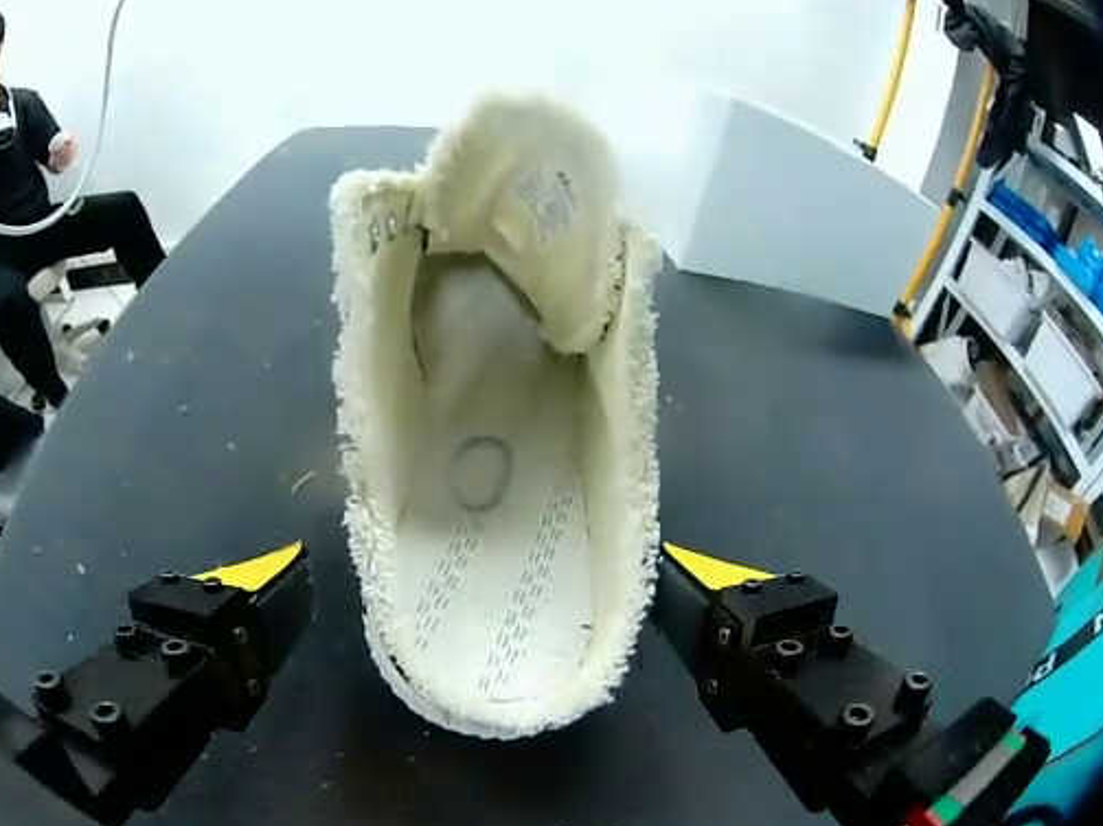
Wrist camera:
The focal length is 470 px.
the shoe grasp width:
78 millimetres
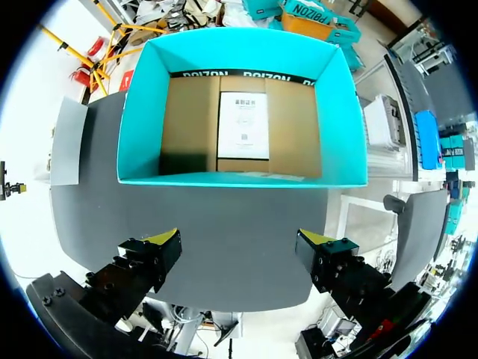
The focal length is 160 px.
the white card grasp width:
115 millimetres
